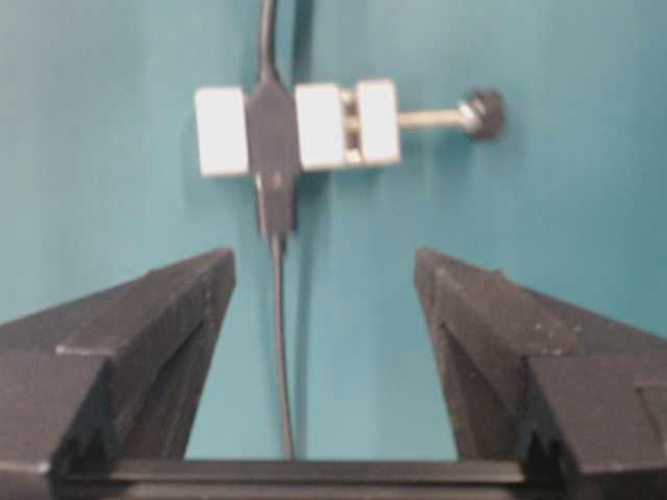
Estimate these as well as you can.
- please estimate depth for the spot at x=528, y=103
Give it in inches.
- about 9.7 inches
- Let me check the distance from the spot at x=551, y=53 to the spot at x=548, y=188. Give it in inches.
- about 1.9 inches
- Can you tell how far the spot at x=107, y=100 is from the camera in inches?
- about 8.7 inches
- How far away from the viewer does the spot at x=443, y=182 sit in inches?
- about 9.6 inches
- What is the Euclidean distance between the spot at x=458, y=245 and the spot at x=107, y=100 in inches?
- about 5.1 inches
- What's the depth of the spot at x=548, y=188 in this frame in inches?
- about 9.8 inches
